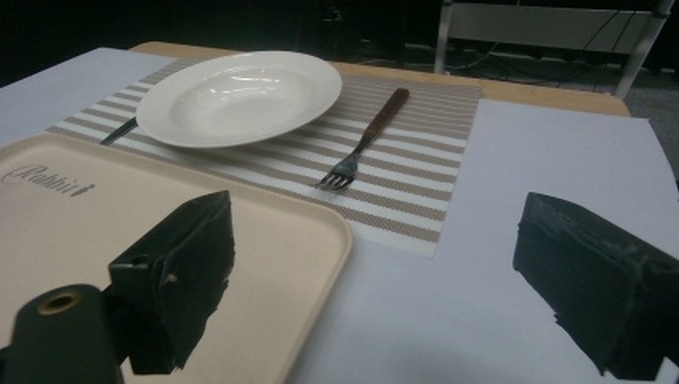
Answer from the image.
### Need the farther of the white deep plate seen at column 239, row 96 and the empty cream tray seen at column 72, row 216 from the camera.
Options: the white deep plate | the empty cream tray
the white deep plate

